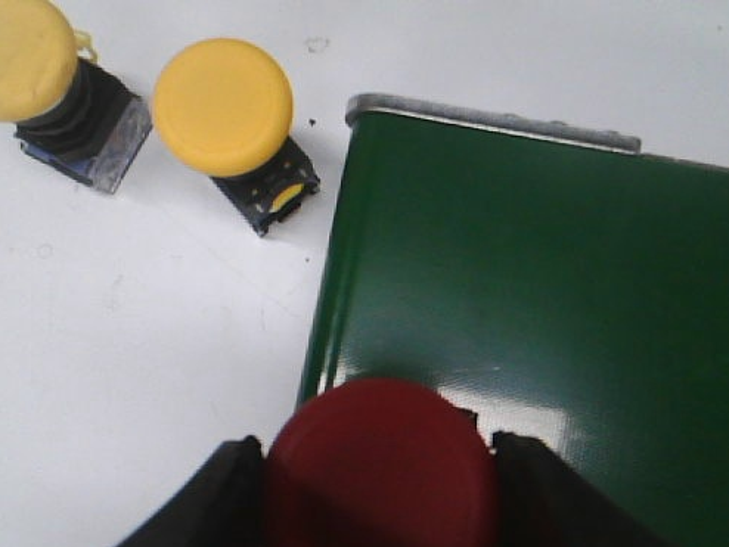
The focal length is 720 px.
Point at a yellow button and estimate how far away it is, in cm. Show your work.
Position in the image: (223, 92)
Opposite edges: (154, 107), (291, 107)
Size in the image = 291 - 154 = 137 px
Physical size ~ 3.7 cm
Depth = focal length * physical size / size in the image = 720 * 3.7 / 137 = 19.4 cm
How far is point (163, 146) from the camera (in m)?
0.271
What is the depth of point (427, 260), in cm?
19.6
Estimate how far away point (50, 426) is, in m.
0.259
